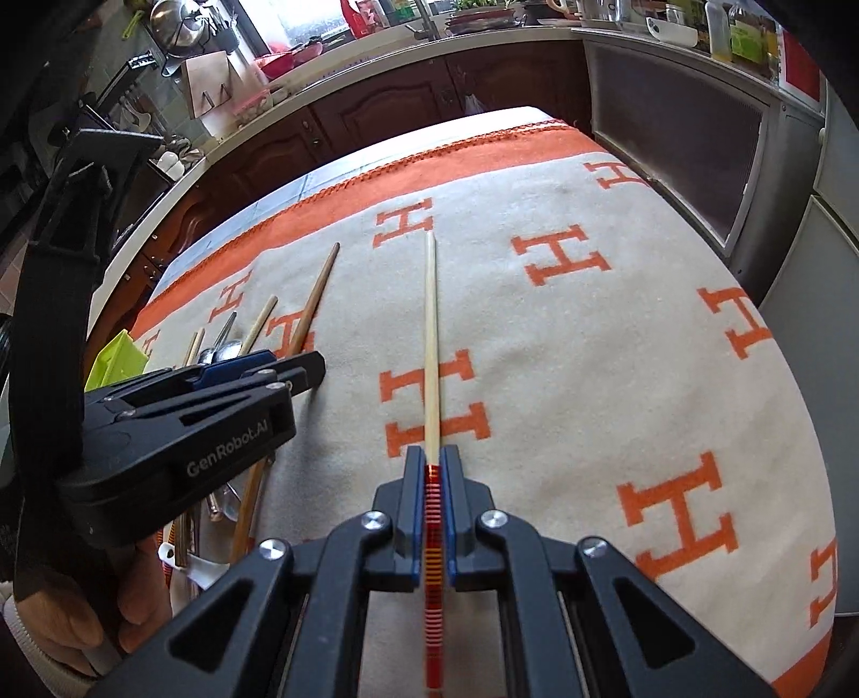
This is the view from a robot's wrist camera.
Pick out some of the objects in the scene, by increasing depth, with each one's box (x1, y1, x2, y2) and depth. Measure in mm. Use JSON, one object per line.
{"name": "white and orange tablecloth", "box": [133, 118, 836, 698], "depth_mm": 127}
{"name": "metal spoon", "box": [214, 483, 241, 522], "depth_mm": 141}

